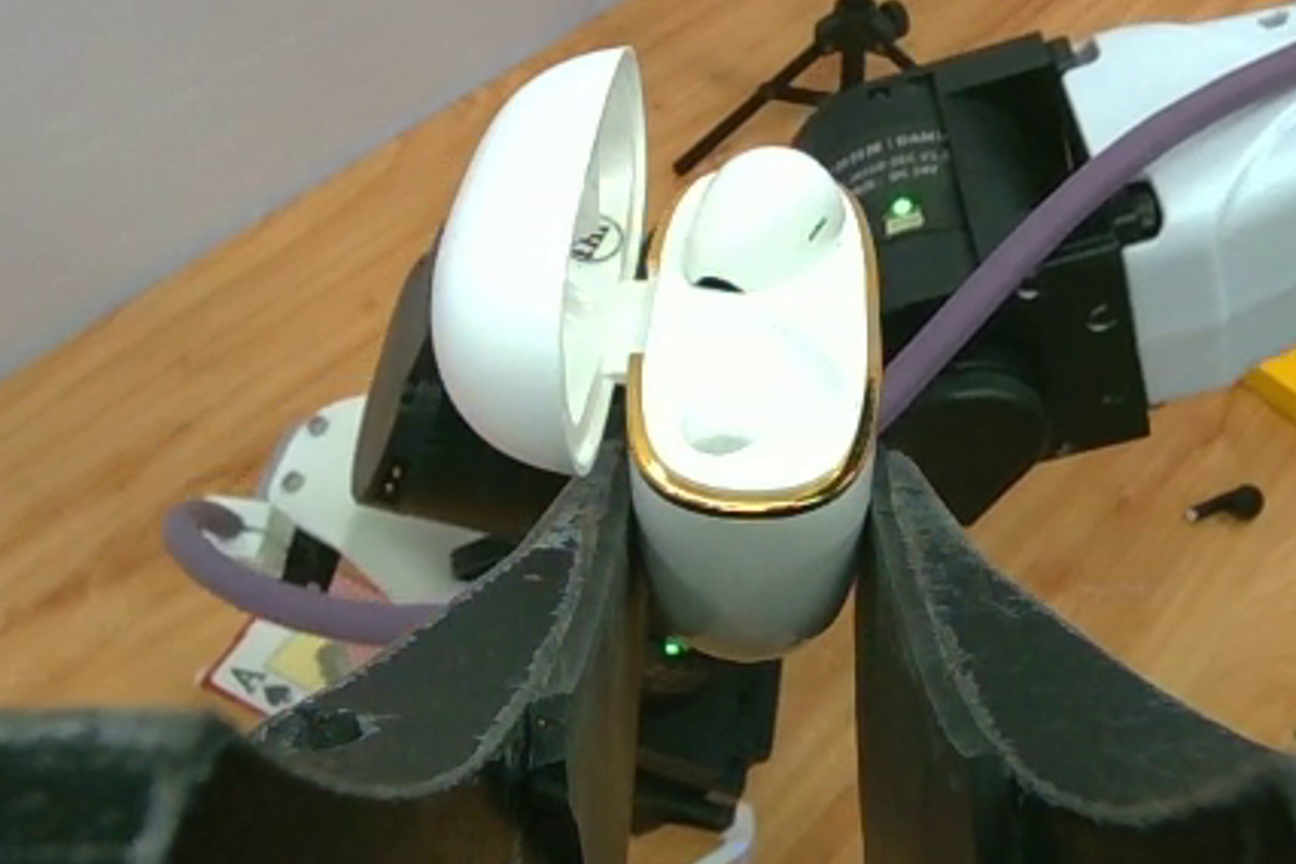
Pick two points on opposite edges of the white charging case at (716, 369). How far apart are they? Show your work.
True size: about 4.8 cm
Edge pixels: (486, 132), (863, 520)
Apparent size = sqrt((863 - 486)^2 + (520 - 132)^2) = 541 px
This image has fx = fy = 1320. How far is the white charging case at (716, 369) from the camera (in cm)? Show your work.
Depth = focal length * true size / apparent size = 1320 * 4.8 / 541 = 11.7 cm
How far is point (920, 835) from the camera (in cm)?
8.4
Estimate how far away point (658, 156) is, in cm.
72.9
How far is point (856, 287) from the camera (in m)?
0.13
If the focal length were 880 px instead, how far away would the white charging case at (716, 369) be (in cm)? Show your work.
Depth = focal length * true size / apparent size = 880 * 4.8 / 541 = 7.8 cm
